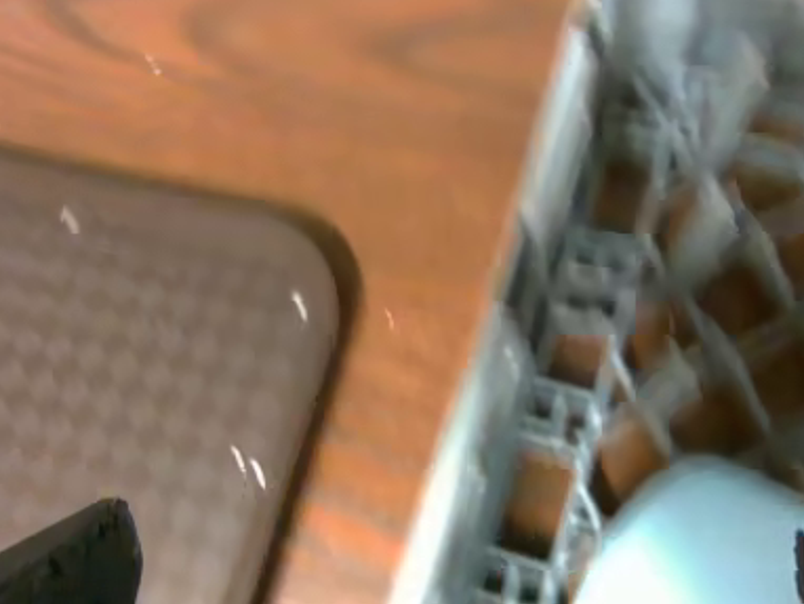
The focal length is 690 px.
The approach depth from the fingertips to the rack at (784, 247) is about 19.6 cm.
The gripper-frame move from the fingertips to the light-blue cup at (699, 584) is 5.5 cm to the right, 5.3 cm down and 4.5 cm forward.
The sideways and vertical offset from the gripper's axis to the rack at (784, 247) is 13.3 cm to the right and 2.4 cm down.
